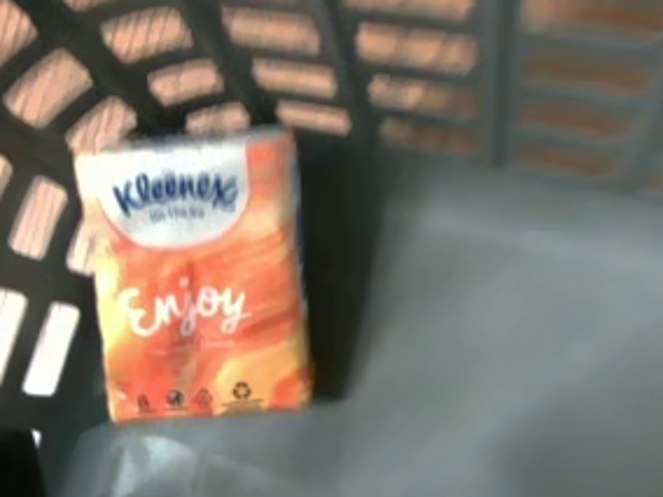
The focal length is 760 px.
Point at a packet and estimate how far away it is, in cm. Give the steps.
Position in the image: (187, 199)
Edge pixels: (183, 138), (209, 414)
Span in pixels = √((209 − 183)² + (414 − 138)²) = 277 px
Real span ≈ 7.3 cm
Depth = focal length × real span ÷ span in pixels = 760 × 7.3 ÷ 277 = 20.0 cm
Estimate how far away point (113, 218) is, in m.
0.19
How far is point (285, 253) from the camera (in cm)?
19.7
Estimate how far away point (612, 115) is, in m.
0.18
